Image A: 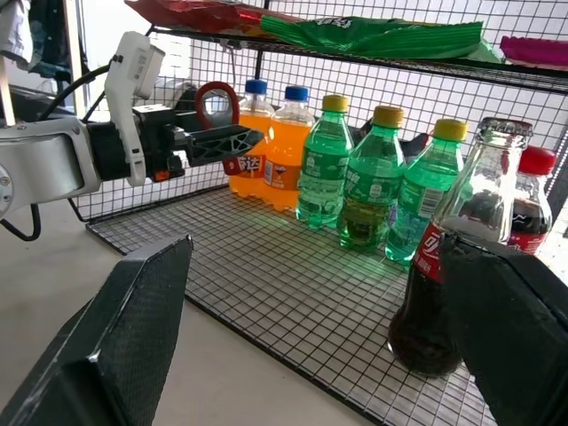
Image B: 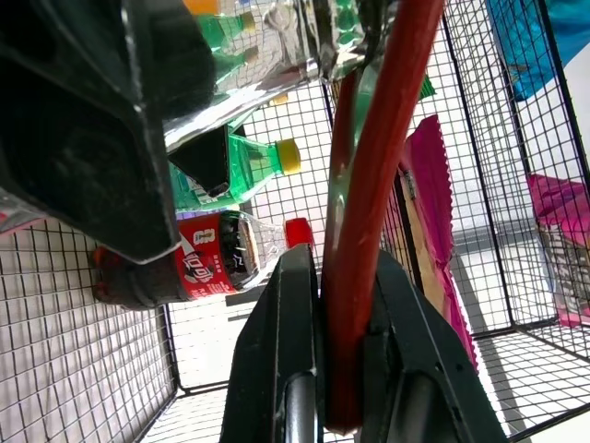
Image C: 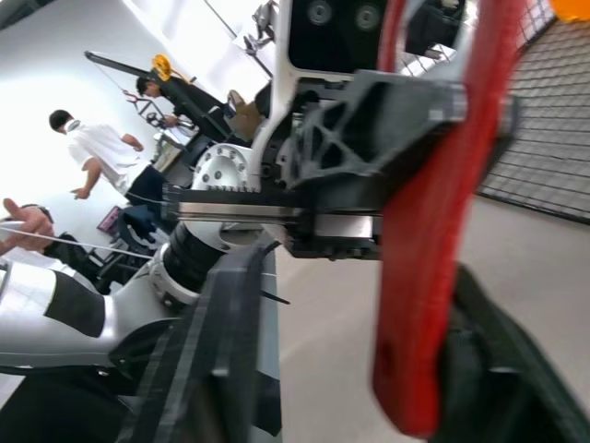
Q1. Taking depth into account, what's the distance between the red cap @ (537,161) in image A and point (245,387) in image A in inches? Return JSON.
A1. {"value_in": 10.5}

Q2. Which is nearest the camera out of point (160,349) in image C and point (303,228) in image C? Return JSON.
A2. {"value": "point (160,349) in image C"}

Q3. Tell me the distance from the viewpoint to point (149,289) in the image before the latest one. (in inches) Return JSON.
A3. {"value_in": 9.6}

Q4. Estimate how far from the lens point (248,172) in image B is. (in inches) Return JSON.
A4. {"value_in": 11.4}

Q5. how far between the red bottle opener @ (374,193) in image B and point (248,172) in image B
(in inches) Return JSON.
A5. {"value_in": 9.4}

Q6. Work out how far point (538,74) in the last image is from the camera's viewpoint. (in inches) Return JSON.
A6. {"value_in": 11.9}

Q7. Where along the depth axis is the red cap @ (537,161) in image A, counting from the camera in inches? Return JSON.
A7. {"value_in": 10.3}

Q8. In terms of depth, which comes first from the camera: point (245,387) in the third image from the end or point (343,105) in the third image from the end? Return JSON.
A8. {"value": "point (245,387) in the third image from the end"}

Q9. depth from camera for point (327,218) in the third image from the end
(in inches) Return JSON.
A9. {"value_in": 17.1}

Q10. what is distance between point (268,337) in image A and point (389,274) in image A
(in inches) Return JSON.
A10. {"value_in": 6.5}

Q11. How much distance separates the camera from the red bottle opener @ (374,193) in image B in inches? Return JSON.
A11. {"value_in": 2.3}

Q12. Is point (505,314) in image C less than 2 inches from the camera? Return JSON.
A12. {"value": false}

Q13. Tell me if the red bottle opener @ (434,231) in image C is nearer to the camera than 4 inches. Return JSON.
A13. {"value": true}

